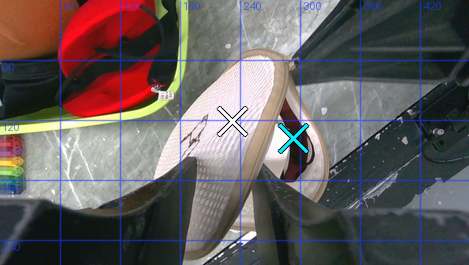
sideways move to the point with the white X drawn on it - right: 0.005 meters
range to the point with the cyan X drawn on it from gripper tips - 0.057 meters
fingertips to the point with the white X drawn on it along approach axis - 0.017 meters
